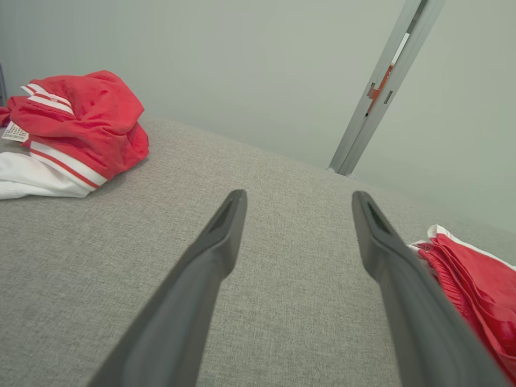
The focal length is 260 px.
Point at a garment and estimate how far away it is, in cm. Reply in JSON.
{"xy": [77, 113], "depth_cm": 26.7}
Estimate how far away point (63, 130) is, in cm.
22.6
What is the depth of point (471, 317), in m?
0.192
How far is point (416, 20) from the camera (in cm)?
59.7
